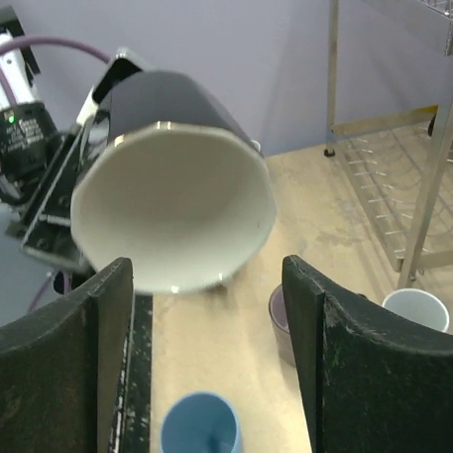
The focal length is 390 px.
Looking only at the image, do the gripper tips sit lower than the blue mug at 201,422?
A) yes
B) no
B
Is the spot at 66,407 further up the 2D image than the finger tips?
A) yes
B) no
B
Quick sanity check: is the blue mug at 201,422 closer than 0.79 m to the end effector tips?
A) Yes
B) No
A
